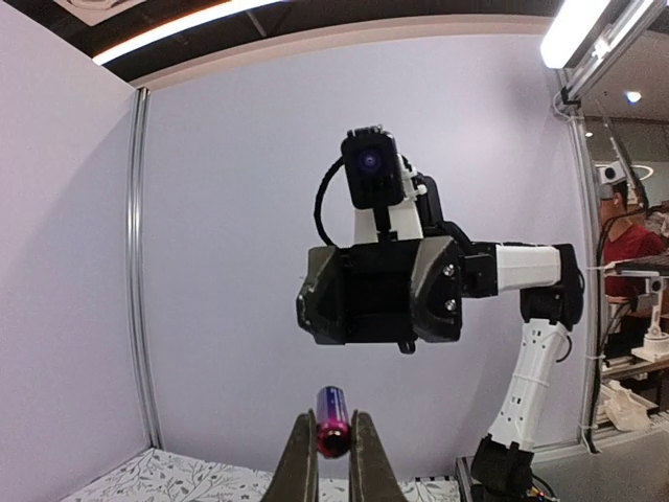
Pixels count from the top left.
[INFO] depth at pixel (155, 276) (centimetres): 79.0
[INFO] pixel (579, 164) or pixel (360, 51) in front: pixel (579, 164)
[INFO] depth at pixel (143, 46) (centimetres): 195.1
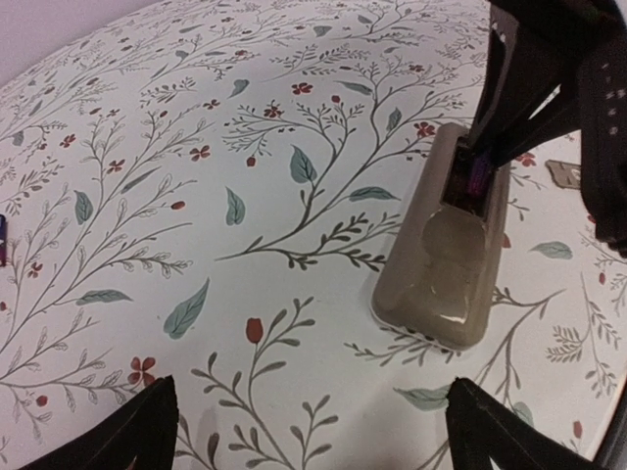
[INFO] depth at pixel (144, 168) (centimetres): 19.4
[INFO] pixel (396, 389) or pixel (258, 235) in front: pixel (396, 389)
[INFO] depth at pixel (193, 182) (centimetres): 18.4
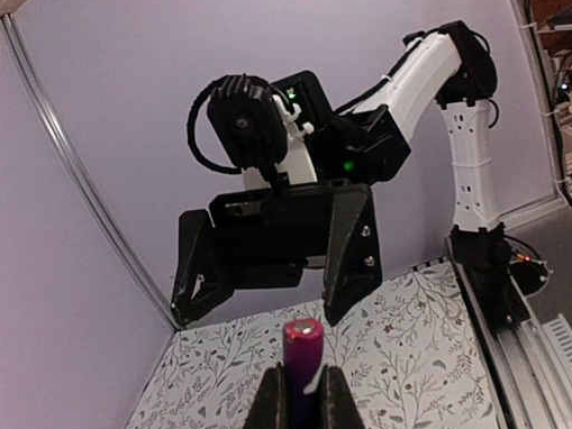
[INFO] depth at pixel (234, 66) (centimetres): 70.1
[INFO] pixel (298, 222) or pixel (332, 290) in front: pixel (332, 290)
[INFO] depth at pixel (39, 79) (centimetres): 76.5
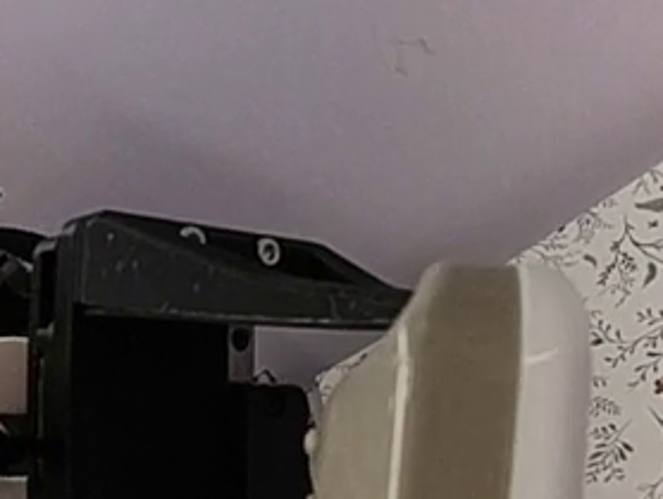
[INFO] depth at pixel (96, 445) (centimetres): 16.7
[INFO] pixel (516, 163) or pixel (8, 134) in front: pixel (8, 134)
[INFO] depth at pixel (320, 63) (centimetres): 68.5
